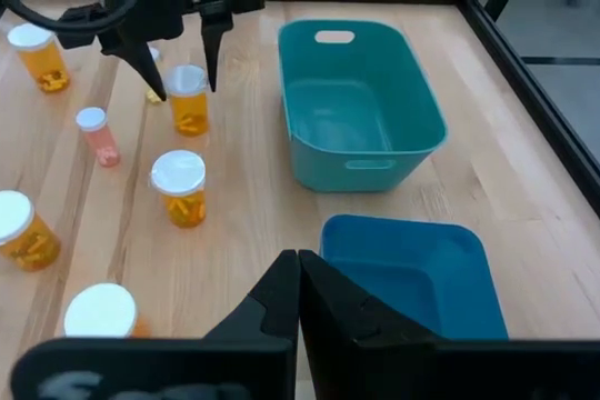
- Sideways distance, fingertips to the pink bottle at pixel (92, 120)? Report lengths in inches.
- 6.6in to the left
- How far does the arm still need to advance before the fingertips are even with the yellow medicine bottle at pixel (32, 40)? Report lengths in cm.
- 33.0cm
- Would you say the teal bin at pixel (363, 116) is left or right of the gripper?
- right
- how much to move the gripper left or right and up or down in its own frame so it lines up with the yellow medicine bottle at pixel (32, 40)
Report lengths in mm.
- 261mm to the left and 84mm up
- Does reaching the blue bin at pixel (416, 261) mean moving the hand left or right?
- right
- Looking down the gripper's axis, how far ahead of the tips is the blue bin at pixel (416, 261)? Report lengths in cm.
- 19.1cm
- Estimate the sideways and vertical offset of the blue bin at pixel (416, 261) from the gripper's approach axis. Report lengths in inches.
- 5.1in to the right and 4.3in down
